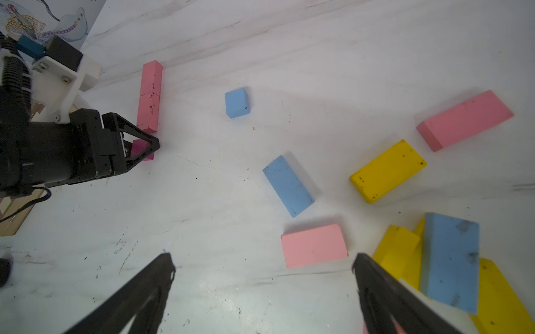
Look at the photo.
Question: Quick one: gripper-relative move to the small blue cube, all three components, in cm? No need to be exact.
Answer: left 4, then up 4, then forward 19

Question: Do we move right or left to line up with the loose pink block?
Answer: right

